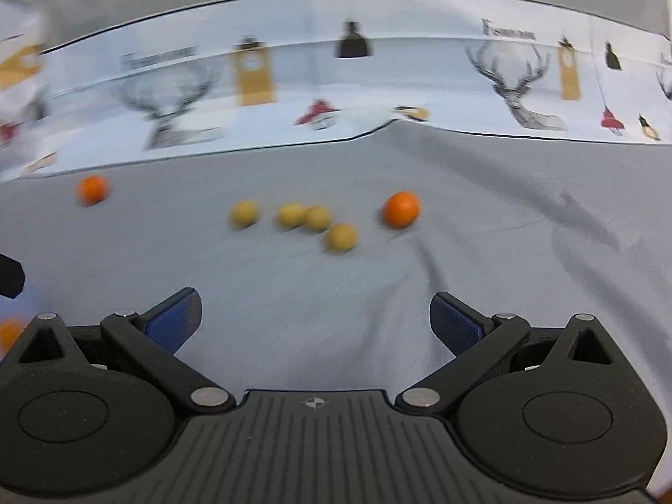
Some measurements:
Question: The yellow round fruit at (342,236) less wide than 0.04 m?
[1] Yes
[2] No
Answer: 1

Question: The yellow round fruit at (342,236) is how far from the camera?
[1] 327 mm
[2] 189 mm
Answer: 1

